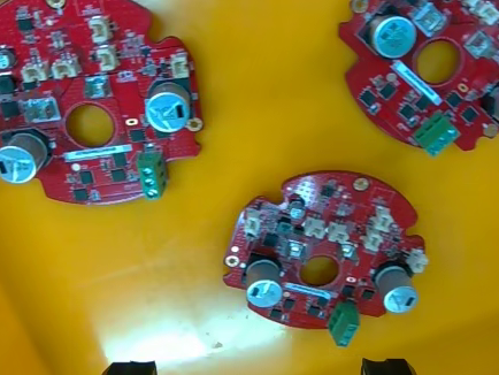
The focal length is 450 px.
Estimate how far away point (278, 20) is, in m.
0.186
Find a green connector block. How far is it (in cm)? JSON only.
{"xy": [345, 319], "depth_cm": 21.7}
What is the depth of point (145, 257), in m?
0.214
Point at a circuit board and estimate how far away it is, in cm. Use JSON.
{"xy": [494, 0], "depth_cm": 18.1}
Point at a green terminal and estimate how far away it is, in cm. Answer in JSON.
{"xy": [152, 168], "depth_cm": 18.3}
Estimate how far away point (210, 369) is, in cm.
23.9
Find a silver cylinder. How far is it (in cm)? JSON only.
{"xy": [262, 281], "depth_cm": 19.8}
